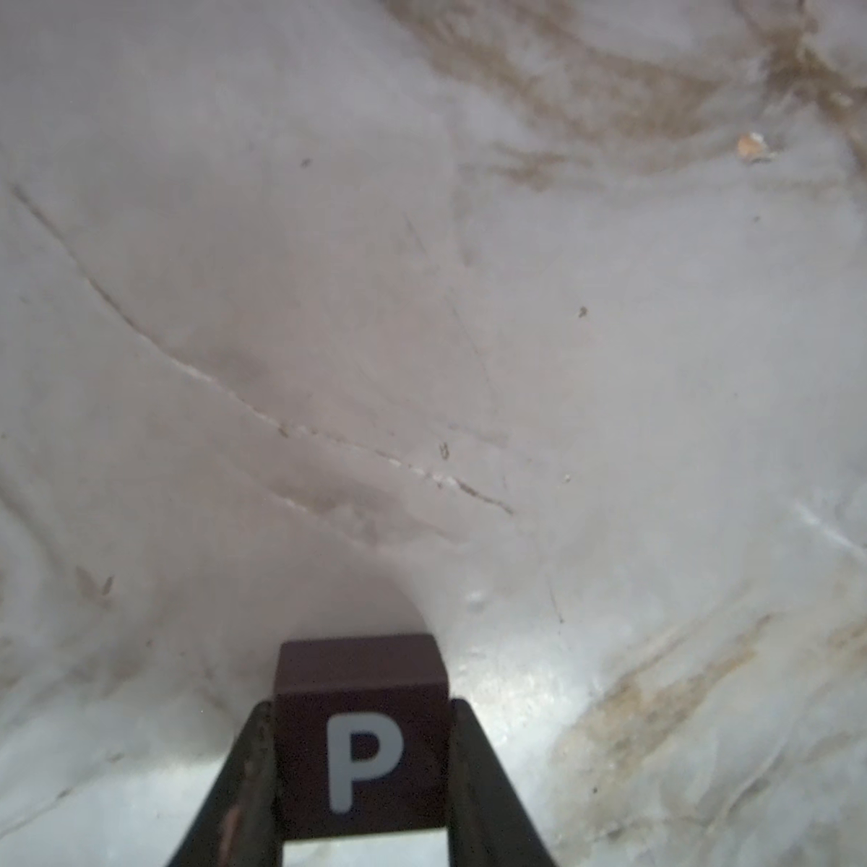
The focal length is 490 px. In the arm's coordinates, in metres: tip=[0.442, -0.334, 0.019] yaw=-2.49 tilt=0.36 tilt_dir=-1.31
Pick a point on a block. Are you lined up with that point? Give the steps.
Block: at (360, 691)
Going straight down, the gripper lands at: (369, 723)
Error right in the picture ≈ -0.003 m
Error up in the picture ≈ 0.015 m
Picture right, in the arm's axes = (cos(yaw), sin(yaw)) = (cos(-2.49), sin(-2.49)) = (-0.795, -0.606)
Picture up, in the arm's axes = (-sin(yaw), cos(yaw)) = (0.606, -0.795)
Move = error right × picture right + error up × picture up = -0.003 × (-0.795, -0.606) + 0.015 × (0.606, -0.795) = (0.011, -0.010) m
Target = tip + move = (0.442, -0.334) + (0.011, -0.010) = (0.453, -0.344) m
Distance to move = √(0.011² + (-0.010)²) = 0.015 m
Lined up (within 0.02 m)? 0.015 < 0.02, so yes
